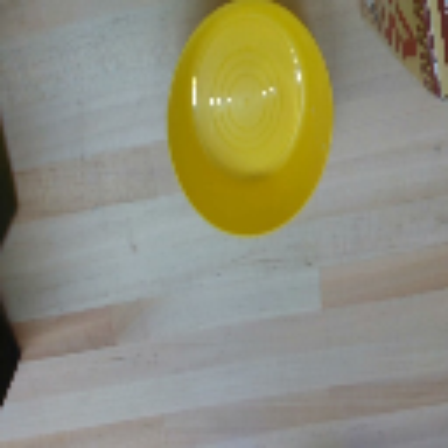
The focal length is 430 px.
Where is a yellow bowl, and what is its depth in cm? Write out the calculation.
Location: (250, 106)
Edges: (169, 117), (330, 117)
Apparent size = 330 - 169 = 161 px
Real size ≈ 12.3 cm
Distance from the camera = focal length · real size / apparent size = 430 · 12.3 / 161 = 32.9 cm
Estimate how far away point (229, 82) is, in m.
0.343
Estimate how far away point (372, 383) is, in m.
0.446
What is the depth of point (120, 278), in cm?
40.4
